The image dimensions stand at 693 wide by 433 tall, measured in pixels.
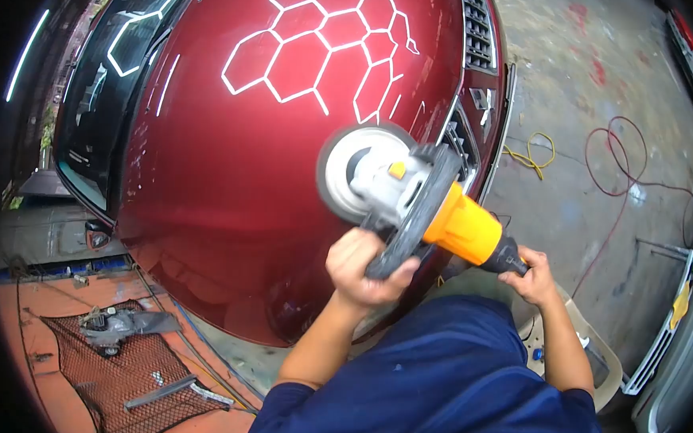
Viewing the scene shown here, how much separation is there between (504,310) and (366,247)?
1.378ft

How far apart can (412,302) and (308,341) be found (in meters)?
0.33

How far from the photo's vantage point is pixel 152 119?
1.20 meters

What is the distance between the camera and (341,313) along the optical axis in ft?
1.06

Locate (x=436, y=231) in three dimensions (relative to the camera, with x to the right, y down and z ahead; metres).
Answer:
(0.109, 0.019, 0.285)

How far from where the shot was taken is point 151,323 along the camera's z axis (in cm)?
116.1

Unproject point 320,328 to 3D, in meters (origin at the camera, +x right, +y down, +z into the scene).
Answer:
(-0.040, 0.166, 0.336)

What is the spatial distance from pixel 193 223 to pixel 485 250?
3.736 feet

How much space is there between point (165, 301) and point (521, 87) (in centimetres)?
303.8

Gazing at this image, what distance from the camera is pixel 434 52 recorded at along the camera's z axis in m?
0.46

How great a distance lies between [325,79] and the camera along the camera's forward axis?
77.3cm

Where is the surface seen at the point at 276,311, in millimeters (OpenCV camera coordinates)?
(-245, 327, 777)

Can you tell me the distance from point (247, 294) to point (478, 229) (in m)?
0.76

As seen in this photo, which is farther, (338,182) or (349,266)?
(338,182)

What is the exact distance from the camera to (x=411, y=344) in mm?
306

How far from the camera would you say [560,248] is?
3.161ft

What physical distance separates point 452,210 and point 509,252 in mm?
139

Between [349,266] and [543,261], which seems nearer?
[349,266]

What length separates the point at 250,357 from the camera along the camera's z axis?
1316 mm

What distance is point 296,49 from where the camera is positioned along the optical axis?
2.525ft
